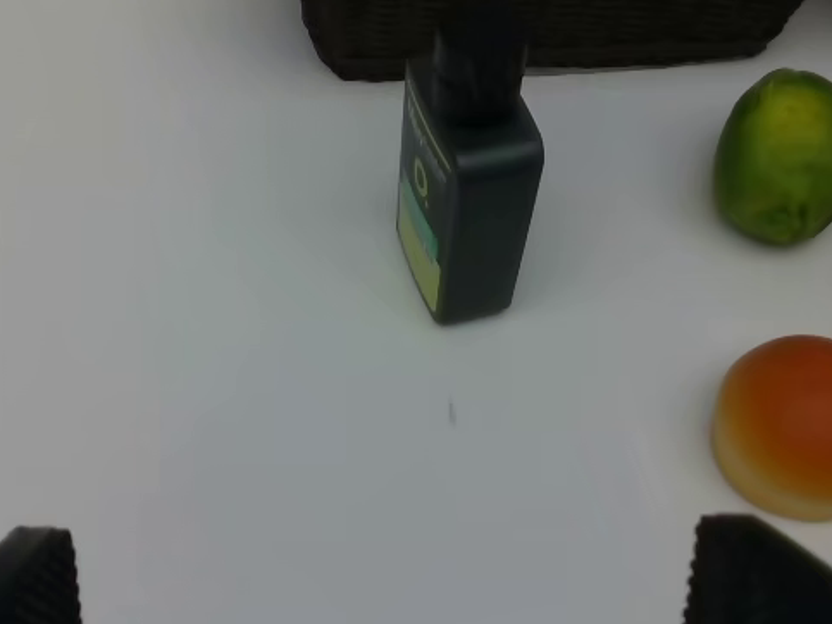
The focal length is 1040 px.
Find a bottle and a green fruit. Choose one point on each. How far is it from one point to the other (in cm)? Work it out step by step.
Bottle: pixel (471, 150), depth ≈ 35.0 cm
Green fruit: pixel (788, 164), depth ≈ 42.5 cm
Difference across the image ≈ 13.6 cm
Depth difference = 42.5 - 35.0 = 7.5 cm
Distance = √(difference across the image² + depth difference²) = √(13.6² + 7.5²) = 15.5 cm
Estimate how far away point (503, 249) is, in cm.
39.2
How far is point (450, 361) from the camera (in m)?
0.426
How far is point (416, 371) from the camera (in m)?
0.423
